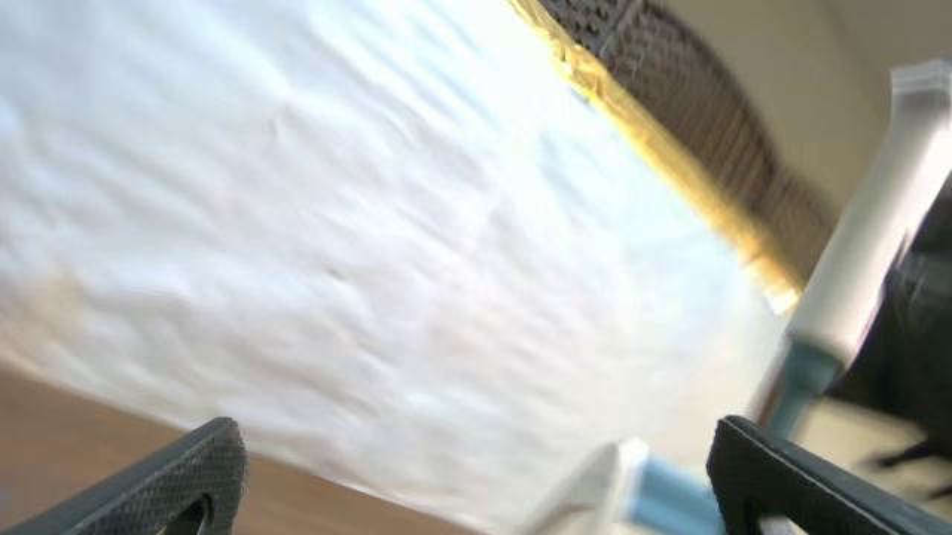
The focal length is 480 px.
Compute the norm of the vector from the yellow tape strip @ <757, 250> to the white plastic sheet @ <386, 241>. Approximately 0.758 m
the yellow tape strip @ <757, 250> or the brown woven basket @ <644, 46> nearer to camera The brown woven basket
